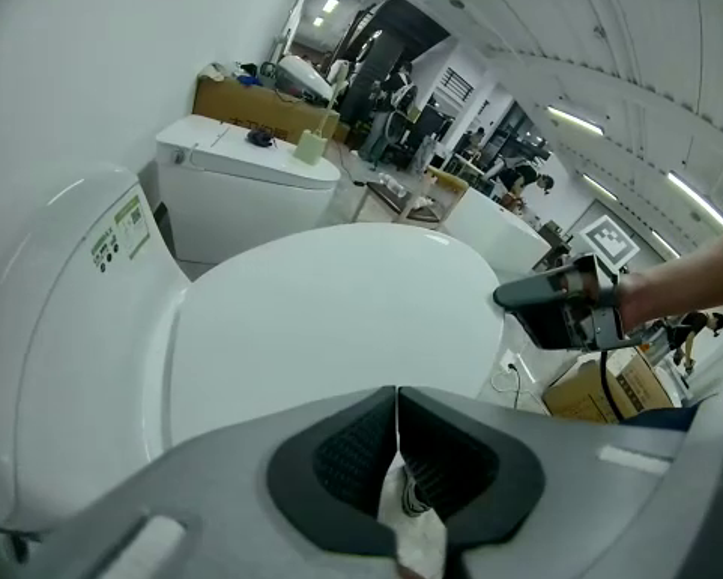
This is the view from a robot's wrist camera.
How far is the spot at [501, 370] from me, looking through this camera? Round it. About 1.22 metres
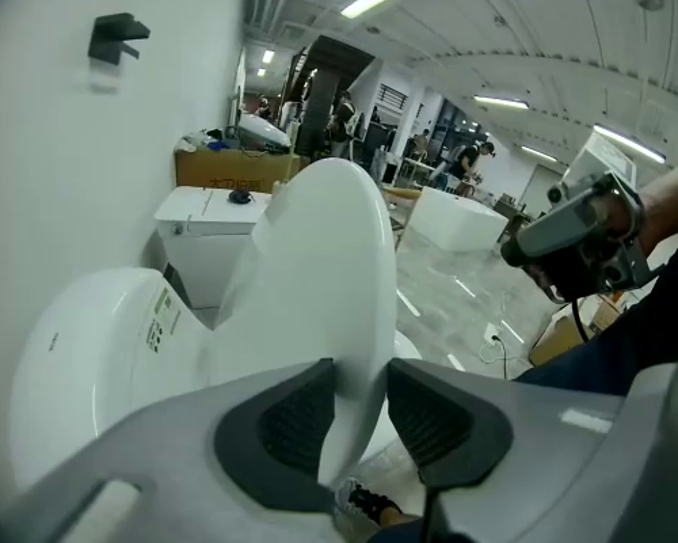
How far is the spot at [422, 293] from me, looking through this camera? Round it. About 1.50 metres
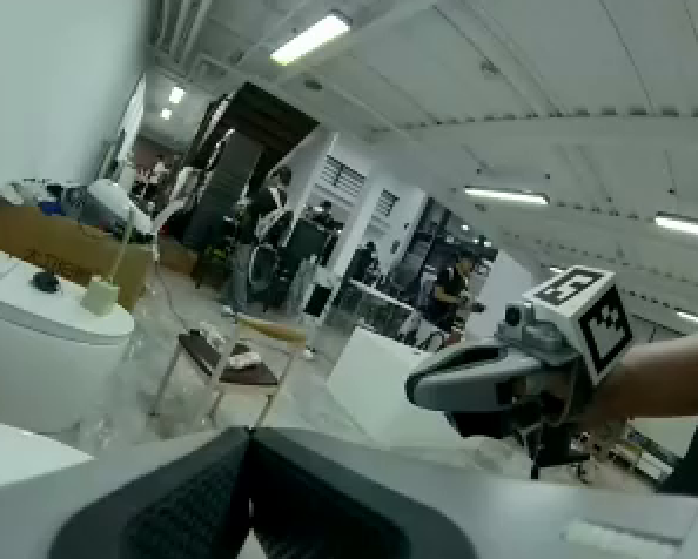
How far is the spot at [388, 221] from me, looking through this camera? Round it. About 4.87 metres
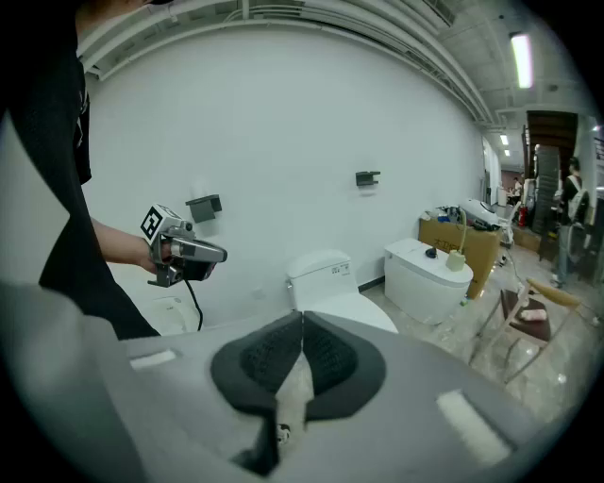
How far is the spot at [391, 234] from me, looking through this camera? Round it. About 1.26 metres
